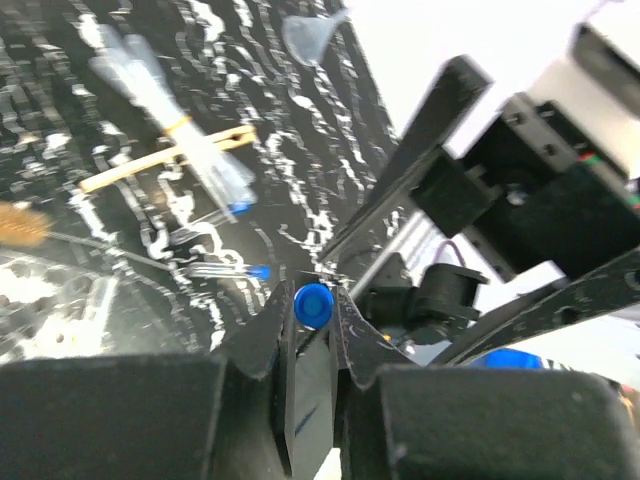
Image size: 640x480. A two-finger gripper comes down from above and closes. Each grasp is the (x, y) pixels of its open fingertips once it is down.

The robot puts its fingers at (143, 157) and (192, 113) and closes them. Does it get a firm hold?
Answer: Yes

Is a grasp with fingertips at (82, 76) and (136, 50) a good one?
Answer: No

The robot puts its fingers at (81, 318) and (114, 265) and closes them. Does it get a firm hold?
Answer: No

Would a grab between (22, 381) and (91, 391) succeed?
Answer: No

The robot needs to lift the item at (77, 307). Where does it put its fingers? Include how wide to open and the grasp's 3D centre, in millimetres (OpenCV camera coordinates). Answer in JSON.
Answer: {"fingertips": [[67, 281], [127, 299]], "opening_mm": 45, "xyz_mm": [-170, 36, 295]}

